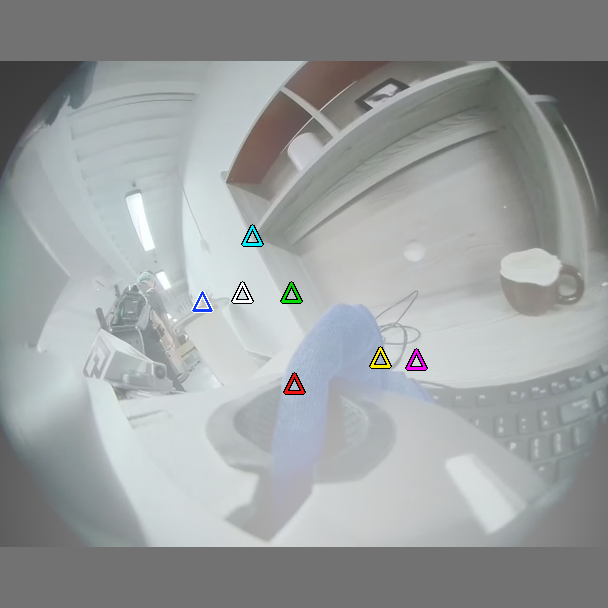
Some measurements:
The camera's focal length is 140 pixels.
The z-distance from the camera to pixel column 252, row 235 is 14 inches.
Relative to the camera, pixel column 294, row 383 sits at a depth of 2 inches.
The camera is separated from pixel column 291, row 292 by 16 inches.
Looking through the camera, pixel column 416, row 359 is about 6 inches away.
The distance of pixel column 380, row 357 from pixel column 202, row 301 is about 66 inches.
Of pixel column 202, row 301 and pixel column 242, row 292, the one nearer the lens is pixel column 242, row 292.
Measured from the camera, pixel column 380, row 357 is 3 inches away.
